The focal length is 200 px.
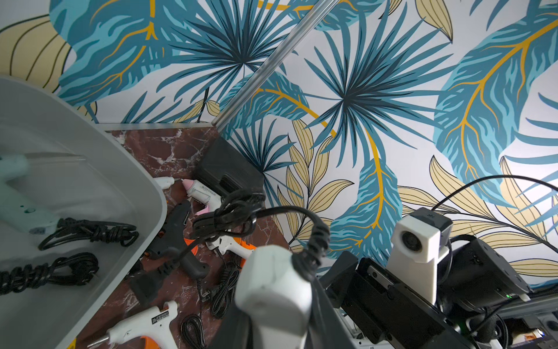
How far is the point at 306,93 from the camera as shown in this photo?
69.4 cm

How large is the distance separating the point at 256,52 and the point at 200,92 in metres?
0.219

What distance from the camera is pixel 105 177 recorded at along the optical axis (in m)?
0.390

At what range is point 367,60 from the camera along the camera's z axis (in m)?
0.601

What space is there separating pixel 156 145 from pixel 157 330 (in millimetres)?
410

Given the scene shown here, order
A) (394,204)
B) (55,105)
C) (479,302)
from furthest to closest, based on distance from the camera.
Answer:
(394,204) → (55,105) → (479,302)

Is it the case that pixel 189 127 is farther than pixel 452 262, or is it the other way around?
pixel 189 127

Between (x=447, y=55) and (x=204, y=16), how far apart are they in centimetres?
62.1

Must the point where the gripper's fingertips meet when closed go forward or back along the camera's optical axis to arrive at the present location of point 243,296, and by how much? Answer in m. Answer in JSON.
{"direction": "back", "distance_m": 0.028}

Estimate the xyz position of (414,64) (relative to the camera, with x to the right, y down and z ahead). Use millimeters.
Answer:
(387, -290, 556)

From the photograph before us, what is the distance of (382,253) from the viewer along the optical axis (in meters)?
0.705

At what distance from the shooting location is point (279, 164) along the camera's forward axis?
791 mm

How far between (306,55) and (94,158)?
0.642 m

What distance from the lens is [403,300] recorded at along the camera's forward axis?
0.196 meters

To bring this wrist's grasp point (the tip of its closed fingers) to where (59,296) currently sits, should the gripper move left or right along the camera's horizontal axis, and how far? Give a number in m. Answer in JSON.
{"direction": "left", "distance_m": 0.318}

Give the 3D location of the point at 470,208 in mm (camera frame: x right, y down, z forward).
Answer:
(567, 99, 575)

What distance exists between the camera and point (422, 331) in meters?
0.182

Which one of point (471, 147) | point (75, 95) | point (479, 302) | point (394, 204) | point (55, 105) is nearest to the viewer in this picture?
point (479, 302)

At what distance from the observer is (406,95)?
22.79 inches

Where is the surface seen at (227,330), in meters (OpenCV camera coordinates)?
(-0.016, 0.047, 0.062)

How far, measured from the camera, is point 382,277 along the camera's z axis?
0.720 feet

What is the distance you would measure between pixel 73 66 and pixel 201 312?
505mm

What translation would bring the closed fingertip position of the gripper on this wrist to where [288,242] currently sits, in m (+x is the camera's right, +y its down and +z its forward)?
(0.043, 0.232, 0.759)

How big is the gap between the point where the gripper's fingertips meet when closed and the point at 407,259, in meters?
0.173

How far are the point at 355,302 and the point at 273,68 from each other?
2.315ft

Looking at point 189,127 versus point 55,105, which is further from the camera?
point 189,127

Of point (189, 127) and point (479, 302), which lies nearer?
point (479, 302)
